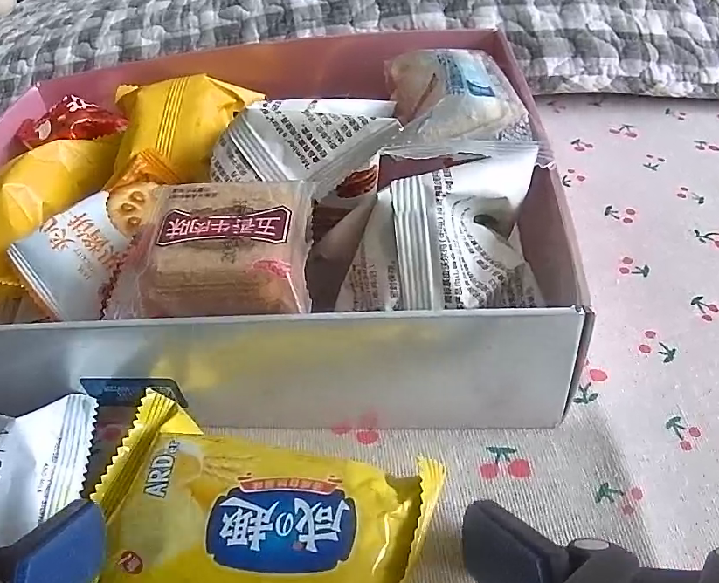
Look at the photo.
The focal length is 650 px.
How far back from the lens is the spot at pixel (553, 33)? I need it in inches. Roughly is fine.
13 inches
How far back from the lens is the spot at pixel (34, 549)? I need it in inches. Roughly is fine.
4 inches
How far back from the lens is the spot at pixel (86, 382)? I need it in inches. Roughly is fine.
7 inches
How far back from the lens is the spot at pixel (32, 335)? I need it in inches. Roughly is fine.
7 inches
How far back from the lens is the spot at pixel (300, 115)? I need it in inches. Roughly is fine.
8 inches
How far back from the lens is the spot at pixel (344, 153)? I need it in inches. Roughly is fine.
8 inches
